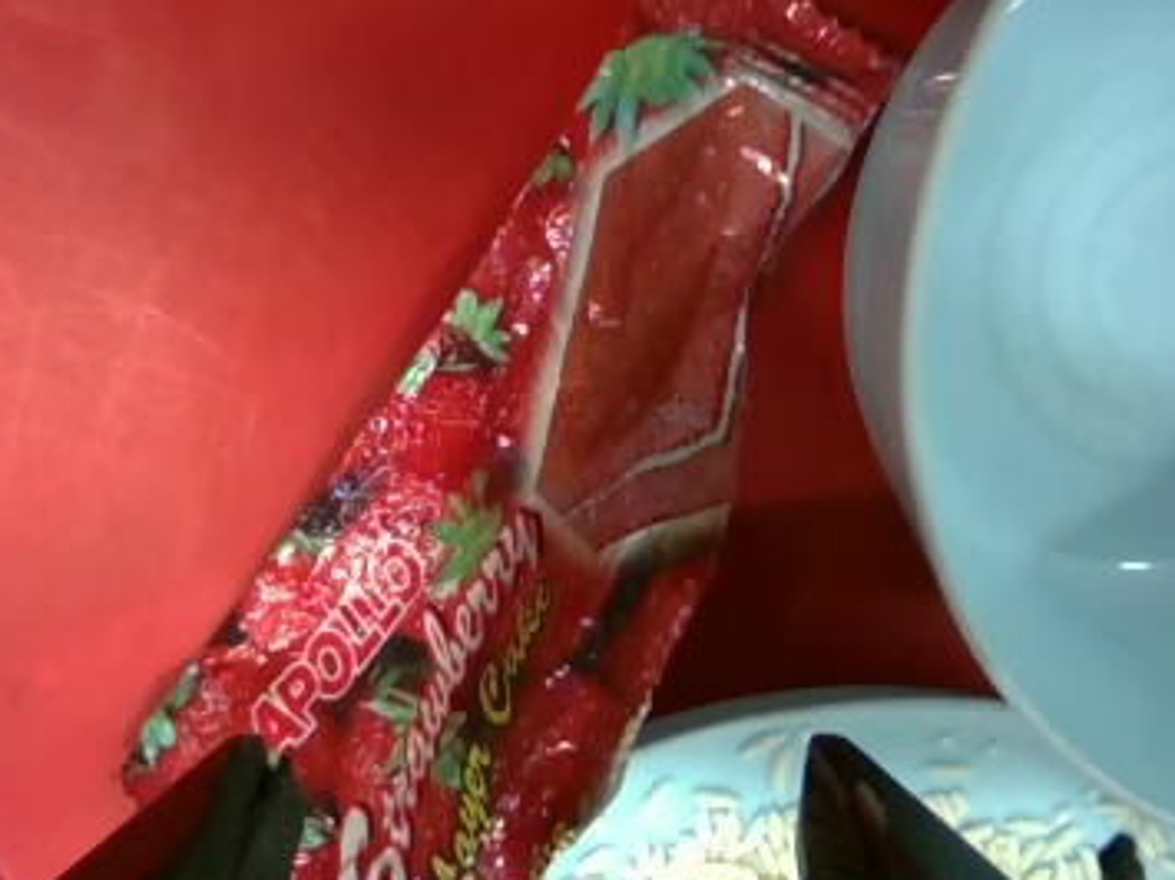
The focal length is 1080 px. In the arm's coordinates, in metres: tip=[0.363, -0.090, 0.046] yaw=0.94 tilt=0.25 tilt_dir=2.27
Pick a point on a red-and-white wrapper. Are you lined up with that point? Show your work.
Red-and-white wrapper: pixel (438, 653)
Going straight down, the gripper lands at: (524, 613)
Gap right in the picture ≈ -0.010 m
Gap up in the picture ≈ -0.008 m
Picture right, in the arm's axes = (cos(yaw), sin(yaw)) = (cos(0.94), sin(0.94)) = (0.590, 0.808)
Picture up, in the arm's axes = (-sin(yaw), cos(yaw)) = (-0.808, 0.590)
Move = gap right * picture right + gap up * picture up = -0.010 * (0.590, 0.808) + (-0.008) * (-0.808, 0.590) = (0.001, -0.013) m
Target = tip + move = (0.363, -0.090) + (0.001, -0.013) = (0.364, -0.103) m
Distance to move = sqrt(0.001^2 + (-0.013)^2) = 0.013 m
Lined up (within 0.02 m)? 0.013 < 0.02, so yes
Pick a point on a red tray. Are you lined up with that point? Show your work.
Red tray: pixel (28, 110)
Going straight down, the gripper lands at: (524, 613)
Gap right in the picture ≈ -0.061 m
Gap up in the picture ≈ 0.061 m
Picture right, in the arm's axes = (cos(yaw), sin(yaw)) = (cos(0.94), sin(0.94)) = (0.590, 0.808)
Picture up, in the arm's axes = (-sin(yaw), cos(yaw)) = (-0.808, 0.590)
Move = gap right * picture right + gap up * picture up = -0.061 * (0.590, 0.808) + 0.061 * (-0.808, 0.590) = (-0.085, -0.013) m
Target = tip + move = (0.363, -0.090) + (-0.085, -0.013) = (0.278, -0.103) m
Distance to move = sqrt((-0.085)^2 + (-0.013)^2) = 0.086 m
Lined up (within 0.02 m)? 0.086 >= 0.02, so no
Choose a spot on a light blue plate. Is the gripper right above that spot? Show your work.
Light blue plate: pixel (719, 752)
Going straight down, the gripper lands at: (524, 613)
Gap right in the picture ≈ 0.028 m
Gap up in the picture ≈ -0.027 m
Picture right, in the arm's axes = (cos(yaw), sin(yaw)) = (cos(0.94), sin(0.94)) = (0.590, 0.808)
Picture up, in the arm's axes = (-sin(yaw), cos(yaw)) = (-0.808, 0.590)
Move = gap right * picture right + gap up * picture up = 0.028 * (0.590, 0.808) + (-0.027) * (-0.808, 0.590) = (0.038, 0.007) m
Target = tip + move = (0.363, -0.090) + (0.038, 0.007) = (0.401, -0.083) m
Distance to move = sqrt(0.038^2 + 0.007^2) = 0.039 m
Lined up (within 0.02 m)? 0.039 >= 0.02, so no
